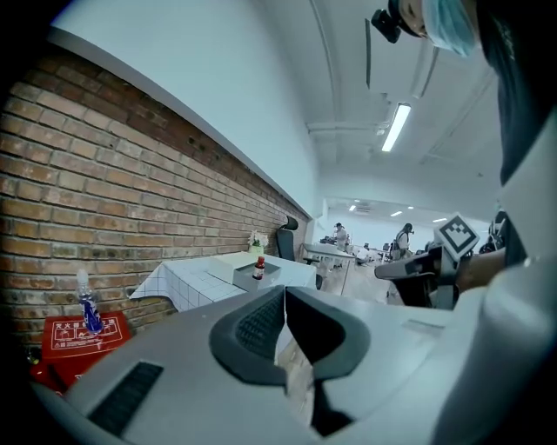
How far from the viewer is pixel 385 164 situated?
112.79 inches

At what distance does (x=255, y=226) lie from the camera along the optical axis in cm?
124.8

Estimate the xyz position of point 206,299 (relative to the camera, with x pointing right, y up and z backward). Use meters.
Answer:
(-0.231, -0.246, -0.349)

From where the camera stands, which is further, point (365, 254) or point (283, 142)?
point (365, 254)

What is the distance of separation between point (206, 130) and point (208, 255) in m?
0.74

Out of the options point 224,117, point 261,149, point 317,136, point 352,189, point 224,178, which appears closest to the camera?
point 224,117

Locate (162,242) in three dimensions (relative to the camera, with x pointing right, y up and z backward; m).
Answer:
(-0.560, -0.101, -0.501)

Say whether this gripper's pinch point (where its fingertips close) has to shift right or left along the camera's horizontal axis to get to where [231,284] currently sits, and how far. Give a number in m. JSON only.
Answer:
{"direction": "left", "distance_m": 0.199}

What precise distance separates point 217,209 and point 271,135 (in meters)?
0.78

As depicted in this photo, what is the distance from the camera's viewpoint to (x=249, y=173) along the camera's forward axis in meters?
1.06

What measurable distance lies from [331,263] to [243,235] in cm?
323.1

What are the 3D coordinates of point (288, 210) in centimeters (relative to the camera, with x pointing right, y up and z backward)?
(13.7, 17.3, -202.3)

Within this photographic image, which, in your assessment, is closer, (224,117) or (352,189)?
(224,117)

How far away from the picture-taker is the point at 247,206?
3.605 feet

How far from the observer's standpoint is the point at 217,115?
51.8 cm

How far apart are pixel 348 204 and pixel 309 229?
2.41 m

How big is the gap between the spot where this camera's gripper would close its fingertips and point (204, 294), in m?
0.40

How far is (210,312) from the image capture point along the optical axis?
0.06 metres

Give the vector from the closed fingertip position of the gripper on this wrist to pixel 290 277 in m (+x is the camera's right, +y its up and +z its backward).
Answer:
(0.050, -0.255, -0.577)

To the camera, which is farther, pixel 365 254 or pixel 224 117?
pixel 365 254

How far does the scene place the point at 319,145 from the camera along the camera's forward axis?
2.83 m

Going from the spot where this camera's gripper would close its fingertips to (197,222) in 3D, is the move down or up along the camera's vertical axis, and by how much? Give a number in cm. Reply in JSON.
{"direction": "up", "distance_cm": 5.2}

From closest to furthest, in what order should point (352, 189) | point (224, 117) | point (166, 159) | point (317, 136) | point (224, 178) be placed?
point (166, 159) → point (224, 117) → point (224, 178) → point (317, 136) → point (352, 189)

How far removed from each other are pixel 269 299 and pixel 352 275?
4.45 meters

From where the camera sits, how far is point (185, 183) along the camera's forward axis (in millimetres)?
584

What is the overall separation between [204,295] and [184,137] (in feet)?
2.41

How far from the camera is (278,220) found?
1.72 m
